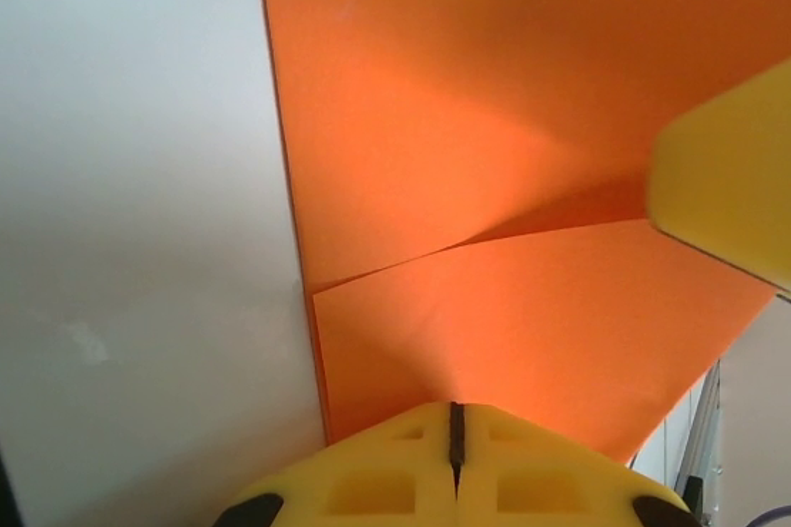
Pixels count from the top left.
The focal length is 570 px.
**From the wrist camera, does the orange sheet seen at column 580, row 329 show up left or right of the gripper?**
right

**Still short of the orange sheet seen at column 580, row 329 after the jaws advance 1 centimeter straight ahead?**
yes

